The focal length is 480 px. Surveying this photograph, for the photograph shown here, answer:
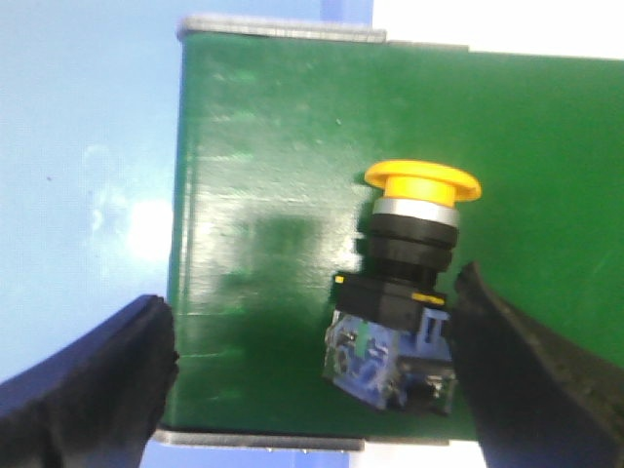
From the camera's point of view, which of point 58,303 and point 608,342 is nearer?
point 608,342

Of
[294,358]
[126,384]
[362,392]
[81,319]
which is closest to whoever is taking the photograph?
[126,384]

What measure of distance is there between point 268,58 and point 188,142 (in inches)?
1.76

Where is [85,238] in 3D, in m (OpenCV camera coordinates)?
(-0.115, 0.013, 0.244)

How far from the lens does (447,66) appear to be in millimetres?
187

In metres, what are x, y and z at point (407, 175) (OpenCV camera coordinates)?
(0.032, -0.013, 0.160)

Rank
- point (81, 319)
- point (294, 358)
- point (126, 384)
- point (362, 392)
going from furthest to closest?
1. point (81, 319)
2. point (294, 358)
3. point (362, 392)
4. point (126, 384)

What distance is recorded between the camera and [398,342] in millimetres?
146

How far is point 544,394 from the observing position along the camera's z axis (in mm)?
83

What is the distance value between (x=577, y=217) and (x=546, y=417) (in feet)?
0.413

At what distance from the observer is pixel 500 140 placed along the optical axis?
187 millimetres

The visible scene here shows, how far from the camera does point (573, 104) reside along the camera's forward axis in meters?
0.187

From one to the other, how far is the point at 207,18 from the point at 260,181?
6.5cm

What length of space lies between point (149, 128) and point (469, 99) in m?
0.158

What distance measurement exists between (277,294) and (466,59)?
0.117 m

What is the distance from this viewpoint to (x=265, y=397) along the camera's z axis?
0.179 m

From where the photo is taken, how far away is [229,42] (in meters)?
0.184

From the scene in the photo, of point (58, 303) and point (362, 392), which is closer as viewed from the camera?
point (362, 392)

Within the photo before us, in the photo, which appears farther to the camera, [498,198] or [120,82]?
[120,82]

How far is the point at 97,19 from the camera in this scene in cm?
25.0

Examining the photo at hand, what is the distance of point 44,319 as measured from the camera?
240mm

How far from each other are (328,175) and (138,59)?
0.133 metres

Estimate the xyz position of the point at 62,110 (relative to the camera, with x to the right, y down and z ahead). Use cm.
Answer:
(-12.8, -5.2, 24.8)
